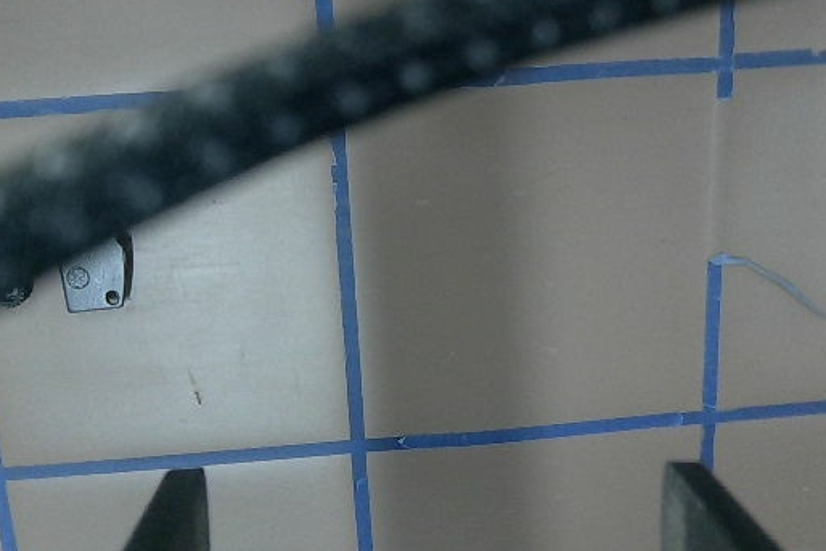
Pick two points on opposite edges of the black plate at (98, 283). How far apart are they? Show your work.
Real span ≈ 4.4 cm
Edges: (61, 279), (132, 269)
Apparent span = √((132 − 61)² + (279 − 269)²) = 72 px
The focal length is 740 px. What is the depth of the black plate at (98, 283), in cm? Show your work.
Distance from the camera = focal length × real span / apparent span = 740 × 4.4 / 72 = 45.2 cm
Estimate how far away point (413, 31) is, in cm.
12.2
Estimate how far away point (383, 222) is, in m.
0.472
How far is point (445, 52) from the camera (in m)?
0.123
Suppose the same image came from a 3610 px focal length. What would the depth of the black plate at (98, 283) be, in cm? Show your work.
Distance from the camera = focal length × real span / apparent span = 3610 × 4.4 / 72 = 220.6 cm
